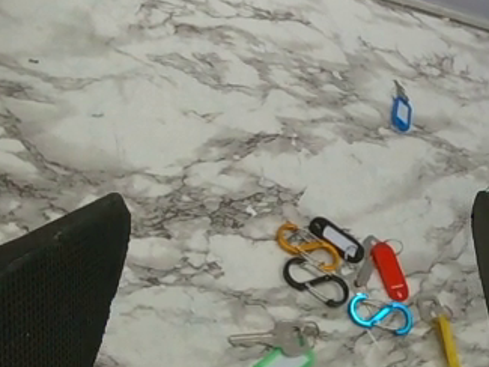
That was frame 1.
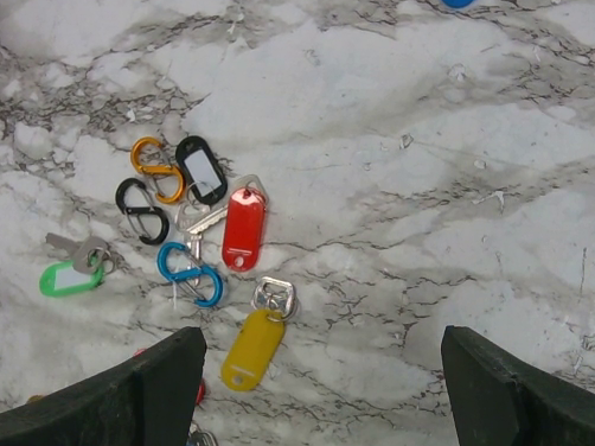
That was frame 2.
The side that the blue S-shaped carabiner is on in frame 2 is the left.
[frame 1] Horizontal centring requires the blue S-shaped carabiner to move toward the left.
